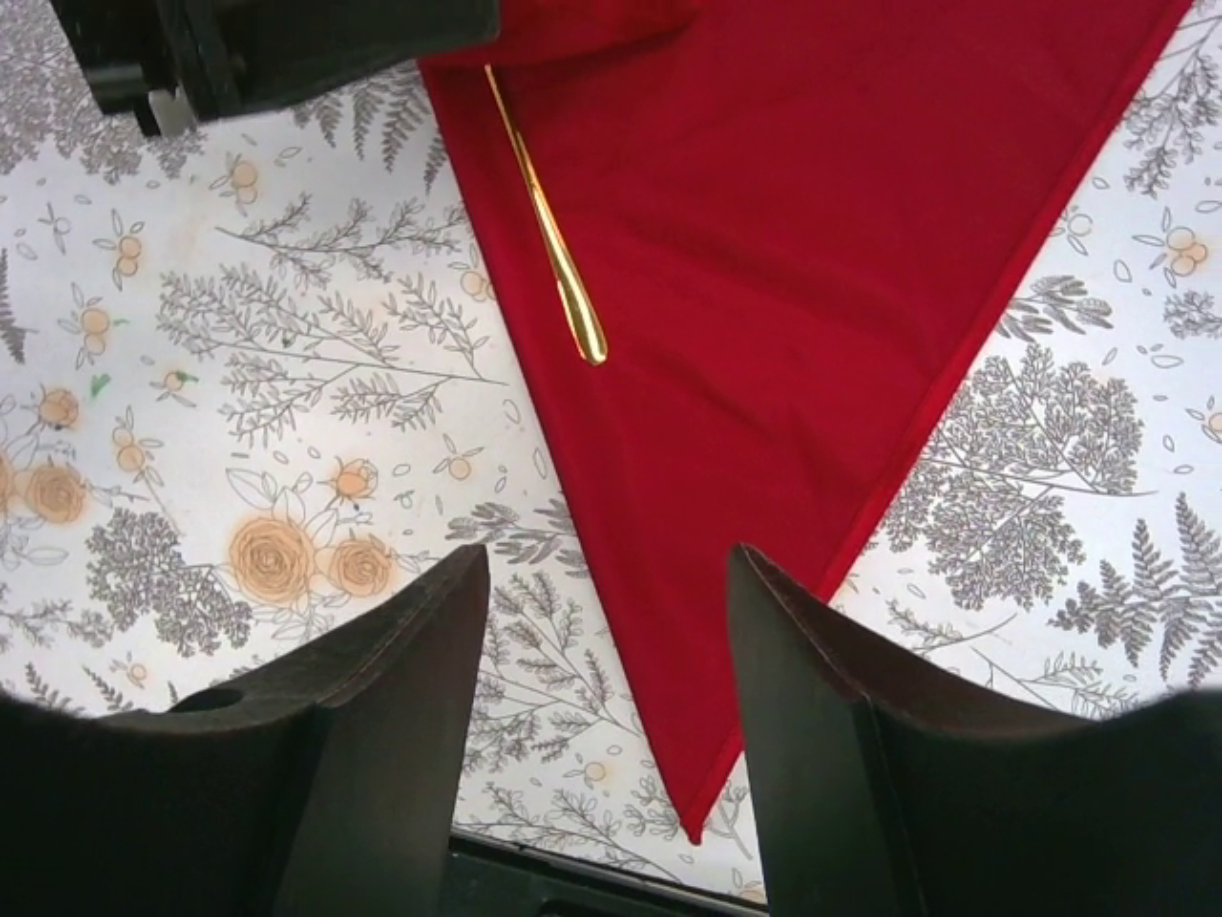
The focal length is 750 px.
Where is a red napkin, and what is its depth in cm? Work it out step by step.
Position in the image: (808, 195)
Edge pixels: (441, 126), (936, 417)
Apparent span = sqrt((936 - 441)**2 + (417 - 126)**2) = 574 px
Physical span ~ 22.7 cm
Distance from the camera = focal length * physical span / apparent span = 750 * 22.7 / 574 = 29.7 cm
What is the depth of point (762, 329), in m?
0.296
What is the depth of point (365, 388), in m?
0.317
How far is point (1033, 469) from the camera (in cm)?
29.6
